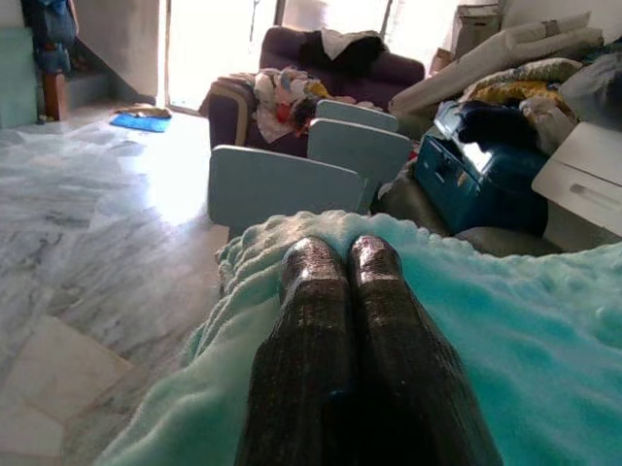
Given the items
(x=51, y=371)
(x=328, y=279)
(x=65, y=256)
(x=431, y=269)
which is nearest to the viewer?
(x=328, y=279)

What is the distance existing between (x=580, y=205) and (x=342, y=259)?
3.212ft

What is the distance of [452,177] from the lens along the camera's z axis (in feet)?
4.14

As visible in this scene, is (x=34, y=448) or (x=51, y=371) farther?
(x=51, y=371)

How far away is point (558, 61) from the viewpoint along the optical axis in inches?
43.63

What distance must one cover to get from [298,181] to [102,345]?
747 millimetres

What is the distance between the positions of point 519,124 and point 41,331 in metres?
1.48

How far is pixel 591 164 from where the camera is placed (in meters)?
0.90

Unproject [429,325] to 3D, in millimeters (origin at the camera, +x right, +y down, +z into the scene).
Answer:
(18, 15, 64)

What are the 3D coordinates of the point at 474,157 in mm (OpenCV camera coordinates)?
(462, -228, 1154)

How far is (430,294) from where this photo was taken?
0.367 feet

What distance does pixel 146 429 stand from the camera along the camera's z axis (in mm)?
80

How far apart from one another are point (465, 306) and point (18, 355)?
1277 mm

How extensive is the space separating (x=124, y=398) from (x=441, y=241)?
1.09 meters

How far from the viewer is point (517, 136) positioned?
3.680 feet

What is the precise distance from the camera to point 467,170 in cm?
118.1

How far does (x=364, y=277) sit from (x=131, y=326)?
4.234 ft

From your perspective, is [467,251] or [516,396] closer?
[516,396]

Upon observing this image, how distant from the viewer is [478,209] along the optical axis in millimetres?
1072

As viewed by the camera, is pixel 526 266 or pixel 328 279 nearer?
pixel 328 279

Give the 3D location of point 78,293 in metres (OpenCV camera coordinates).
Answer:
(-0.771, 0.187, 1.272)

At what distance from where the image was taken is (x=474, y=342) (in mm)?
102

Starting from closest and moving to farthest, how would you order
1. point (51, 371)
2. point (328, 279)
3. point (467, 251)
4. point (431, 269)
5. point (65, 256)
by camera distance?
point (328, 279) → point (431, 269) → point (467, 251) → point (51, 371) → point (65, 256)
